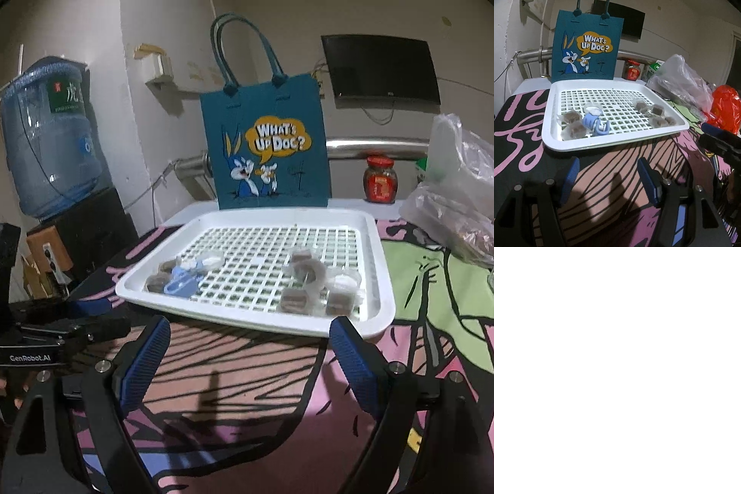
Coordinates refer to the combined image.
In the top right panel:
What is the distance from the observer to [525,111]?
0.721 ft

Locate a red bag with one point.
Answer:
(727, 108)

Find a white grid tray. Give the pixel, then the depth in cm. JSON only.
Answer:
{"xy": [616, 137], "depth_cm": 16.6}

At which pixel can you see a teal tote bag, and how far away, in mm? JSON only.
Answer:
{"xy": [587, 49], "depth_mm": 373}

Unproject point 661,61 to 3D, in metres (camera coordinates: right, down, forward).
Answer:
(0.267, -0.362, 0.582)

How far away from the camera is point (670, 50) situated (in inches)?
68.44

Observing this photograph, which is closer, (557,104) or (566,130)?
(566,130)

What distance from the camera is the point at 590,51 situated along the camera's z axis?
1.258ft

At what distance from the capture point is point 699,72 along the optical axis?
1.834 meters

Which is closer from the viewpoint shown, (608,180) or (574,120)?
(608,180)

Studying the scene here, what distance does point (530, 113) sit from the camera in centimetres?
21.6

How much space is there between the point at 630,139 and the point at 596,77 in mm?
366

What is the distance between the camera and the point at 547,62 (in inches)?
15.91

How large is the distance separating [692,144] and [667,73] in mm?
340

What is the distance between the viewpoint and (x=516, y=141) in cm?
15.0

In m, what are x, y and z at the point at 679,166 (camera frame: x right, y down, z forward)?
(0.123, 0.081, 0.194)

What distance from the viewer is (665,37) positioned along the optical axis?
153.2 cm

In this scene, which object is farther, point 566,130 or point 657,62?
point 657,62

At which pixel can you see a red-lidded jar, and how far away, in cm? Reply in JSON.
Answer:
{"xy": [632, 70], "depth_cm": 53.3}

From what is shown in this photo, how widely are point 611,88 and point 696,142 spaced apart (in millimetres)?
309

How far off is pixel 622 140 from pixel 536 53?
499 millimetres
